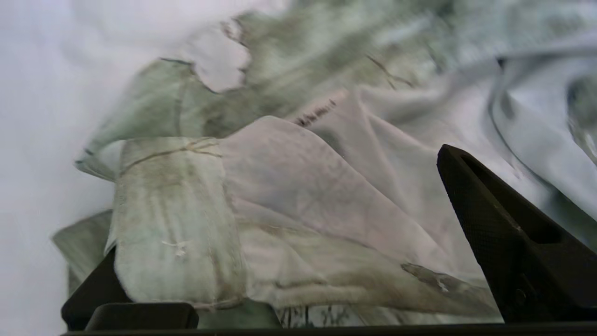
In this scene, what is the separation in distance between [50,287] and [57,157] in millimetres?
77

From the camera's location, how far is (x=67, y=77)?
0.174 metres

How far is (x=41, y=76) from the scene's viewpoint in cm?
17.1

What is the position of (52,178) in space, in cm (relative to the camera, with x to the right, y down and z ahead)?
(-14.3, 0.4, 17.5)

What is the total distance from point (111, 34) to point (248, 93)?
0.084m

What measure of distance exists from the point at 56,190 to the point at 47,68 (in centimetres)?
7.0

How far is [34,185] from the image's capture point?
17.3cm

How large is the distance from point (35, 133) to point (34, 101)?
18 millimetres

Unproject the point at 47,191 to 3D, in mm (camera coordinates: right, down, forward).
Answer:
(-145, 11, 174)

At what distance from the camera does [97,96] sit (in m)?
0.177

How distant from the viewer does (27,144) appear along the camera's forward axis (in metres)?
0.171

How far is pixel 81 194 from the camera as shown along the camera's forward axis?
7.01 inches

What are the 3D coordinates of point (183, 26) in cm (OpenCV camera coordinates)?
(-6.5, -8.2, 17.0)

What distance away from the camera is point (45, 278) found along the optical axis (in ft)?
0.578

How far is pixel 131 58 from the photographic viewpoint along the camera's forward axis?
17.2 cm

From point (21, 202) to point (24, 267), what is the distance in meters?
0.038

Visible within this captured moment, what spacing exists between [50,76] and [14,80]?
0.056 ft

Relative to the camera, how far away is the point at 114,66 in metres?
0.174
